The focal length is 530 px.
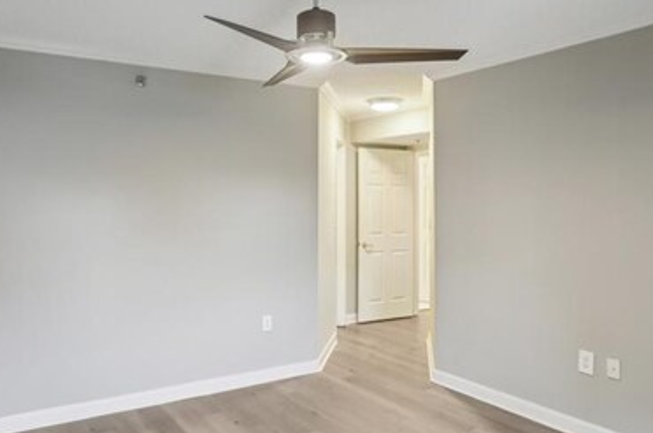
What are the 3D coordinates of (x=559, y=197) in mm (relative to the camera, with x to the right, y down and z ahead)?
(1432, -125, 3444)

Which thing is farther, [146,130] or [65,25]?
[146,130]

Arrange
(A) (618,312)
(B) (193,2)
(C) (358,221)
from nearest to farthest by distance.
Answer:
(B) (193,2), (A) (618,312), (C) (358,221)

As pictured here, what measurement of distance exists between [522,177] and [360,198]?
2.66 meters

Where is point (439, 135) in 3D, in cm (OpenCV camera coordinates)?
(86, -63, 419)

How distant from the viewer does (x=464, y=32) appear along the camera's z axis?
3.20 meters

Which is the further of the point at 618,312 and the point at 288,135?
the point at 288,135

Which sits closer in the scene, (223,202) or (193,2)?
(193,2)

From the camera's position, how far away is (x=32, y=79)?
315 centimetres

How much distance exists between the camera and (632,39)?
306 centimetres

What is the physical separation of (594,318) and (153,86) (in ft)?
10.4

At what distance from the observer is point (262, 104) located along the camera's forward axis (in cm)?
412

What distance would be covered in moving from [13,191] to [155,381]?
159 centimetres

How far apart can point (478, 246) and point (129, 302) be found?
8.18 ft

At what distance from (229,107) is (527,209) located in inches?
87.4

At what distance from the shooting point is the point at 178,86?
12.2ft

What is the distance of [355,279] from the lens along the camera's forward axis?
6.24 meters

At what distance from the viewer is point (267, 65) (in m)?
3.79

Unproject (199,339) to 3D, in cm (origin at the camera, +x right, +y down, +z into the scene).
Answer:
(-95, 90, 386)

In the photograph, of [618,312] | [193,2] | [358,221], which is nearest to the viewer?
[193,2]

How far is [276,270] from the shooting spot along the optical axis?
4.24 meters

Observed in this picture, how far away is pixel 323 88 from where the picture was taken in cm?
455

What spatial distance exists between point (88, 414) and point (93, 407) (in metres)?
0.05
